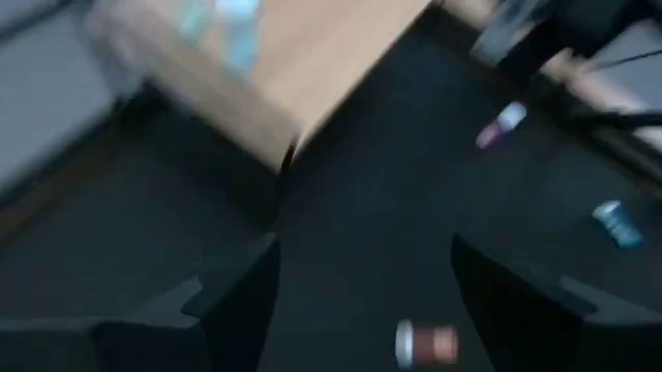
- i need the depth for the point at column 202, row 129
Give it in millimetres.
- Roughly 401mm from the viewpoint.
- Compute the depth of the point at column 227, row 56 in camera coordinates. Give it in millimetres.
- 270mm, roughly.
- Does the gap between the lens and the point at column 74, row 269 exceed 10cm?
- Yep
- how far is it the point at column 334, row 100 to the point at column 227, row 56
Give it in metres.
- That's roughly 0.094m.
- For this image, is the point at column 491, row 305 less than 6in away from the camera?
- Yep
